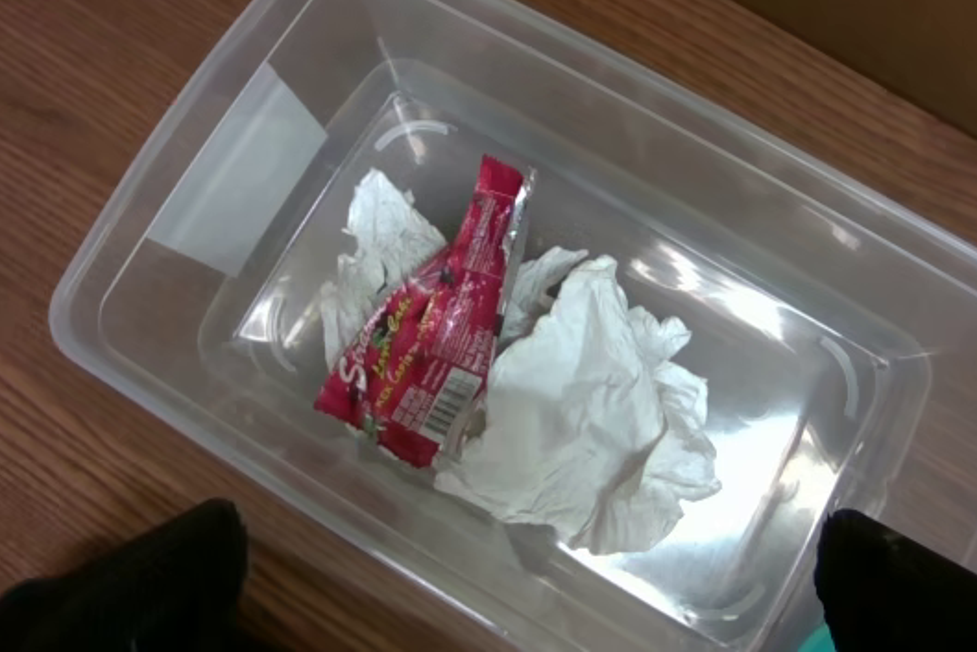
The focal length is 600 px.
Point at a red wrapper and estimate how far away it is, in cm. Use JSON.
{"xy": [433, 320], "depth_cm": 26.7}
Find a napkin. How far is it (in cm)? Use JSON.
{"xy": [586, 403], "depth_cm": 26.4}
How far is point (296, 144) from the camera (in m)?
0.268
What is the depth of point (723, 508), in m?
0.285
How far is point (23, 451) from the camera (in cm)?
29.4
